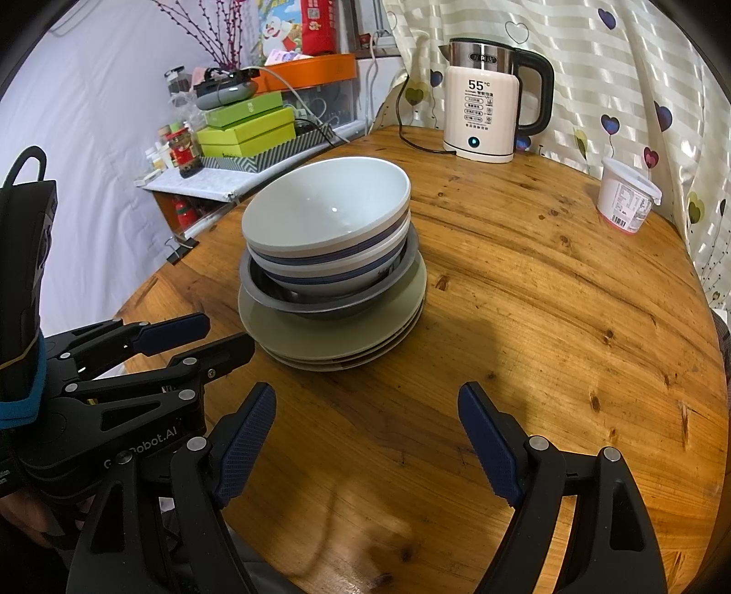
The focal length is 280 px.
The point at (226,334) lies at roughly 9 in from the camera.
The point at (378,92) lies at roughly 24 in from the camera.
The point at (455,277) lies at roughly 10 in from the camera.
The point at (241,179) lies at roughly 19 in from the camera.
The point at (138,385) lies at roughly 3 in from the camera.
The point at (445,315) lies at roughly 9 in from the camera.
